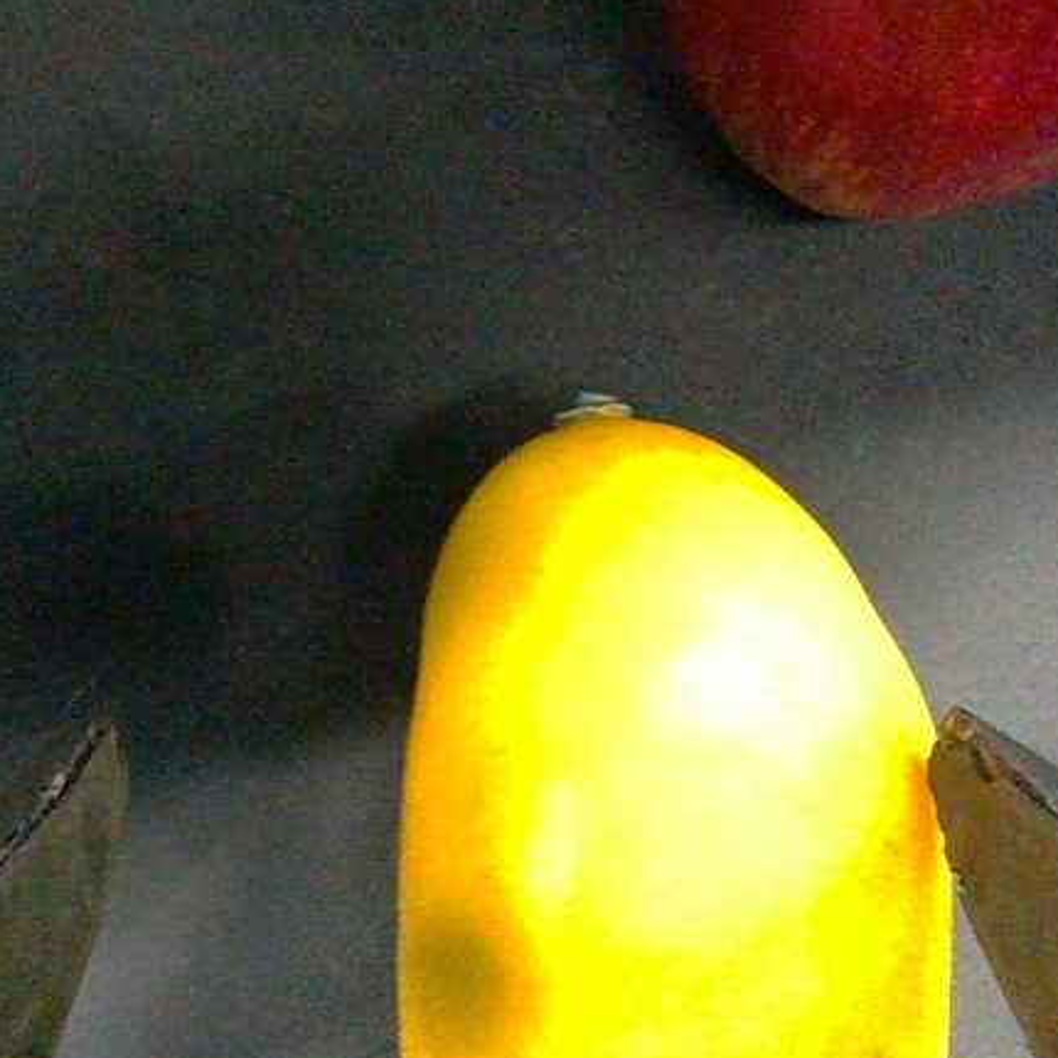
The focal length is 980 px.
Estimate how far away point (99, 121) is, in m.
0.158
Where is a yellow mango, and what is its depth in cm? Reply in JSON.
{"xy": [672, 776], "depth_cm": 8.9}
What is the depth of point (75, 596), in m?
0.147
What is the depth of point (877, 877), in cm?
9.1
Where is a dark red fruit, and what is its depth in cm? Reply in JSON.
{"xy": [918, 40], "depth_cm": 10.6}
